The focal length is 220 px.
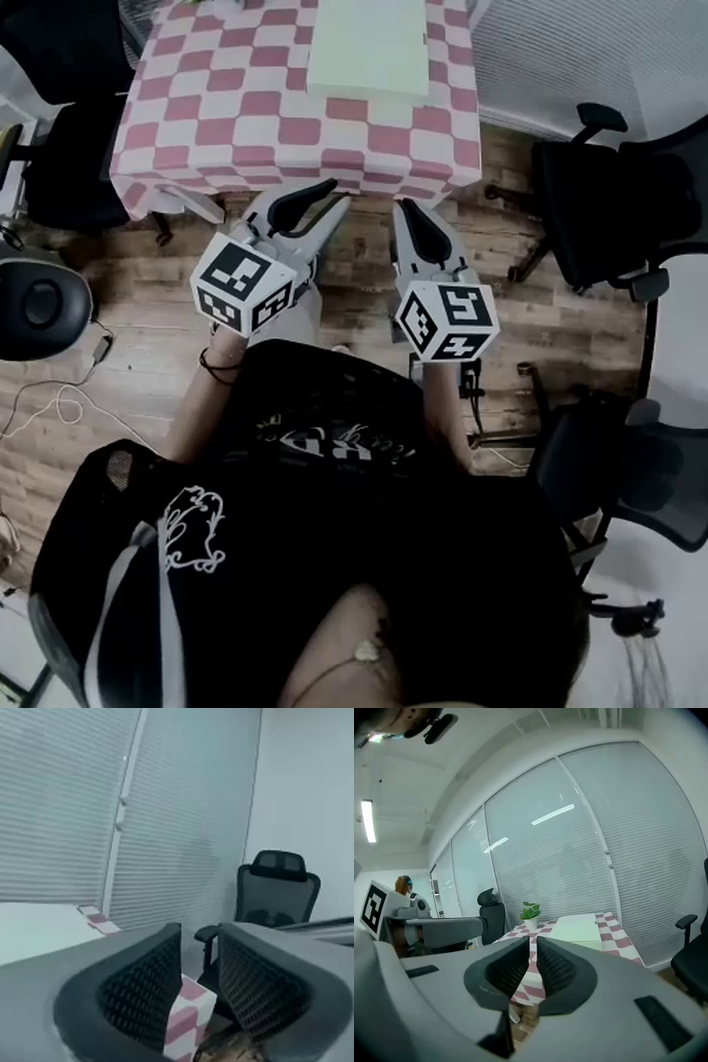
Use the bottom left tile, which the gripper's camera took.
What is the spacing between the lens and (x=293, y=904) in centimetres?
126.5

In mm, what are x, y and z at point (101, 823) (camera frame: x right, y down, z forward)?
(-312, -236, 842)

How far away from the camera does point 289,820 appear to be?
57.89 inches

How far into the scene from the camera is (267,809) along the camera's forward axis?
1.565 m

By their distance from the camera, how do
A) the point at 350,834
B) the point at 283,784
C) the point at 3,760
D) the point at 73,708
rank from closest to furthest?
the point at 3,760 → the point at 73,708 → the point at 350,834 → the point at 283,784

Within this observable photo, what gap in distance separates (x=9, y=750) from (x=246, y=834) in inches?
60.95

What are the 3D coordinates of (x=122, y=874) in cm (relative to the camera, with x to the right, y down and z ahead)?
(-24.0, -4.3, 97.7)

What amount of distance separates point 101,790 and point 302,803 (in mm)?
1416

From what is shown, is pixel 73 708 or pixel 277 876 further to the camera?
pixel 277 876

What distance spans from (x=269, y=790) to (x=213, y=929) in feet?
3.913

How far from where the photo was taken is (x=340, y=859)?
4.224 feet

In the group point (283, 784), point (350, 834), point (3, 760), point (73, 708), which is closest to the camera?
point (3, 760)

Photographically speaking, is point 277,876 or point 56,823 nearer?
point 56,823

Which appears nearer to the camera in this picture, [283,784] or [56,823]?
[56,823]

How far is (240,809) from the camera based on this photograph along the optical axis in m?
1.488

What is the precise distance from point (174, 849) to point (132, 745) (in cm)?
56.6

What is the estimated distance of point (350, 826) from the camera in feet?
4.007

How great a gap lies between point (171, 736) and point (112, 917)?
919mm

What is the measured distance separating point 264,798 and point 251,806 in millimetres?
127

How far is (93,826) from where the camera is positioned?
0.826 m

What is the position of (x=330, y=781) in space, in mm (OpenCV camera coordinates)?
(1145, -711, 1262)

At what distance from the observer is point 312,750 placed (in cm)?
130.8

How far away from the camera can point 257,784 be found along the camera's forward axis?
60.65 inches
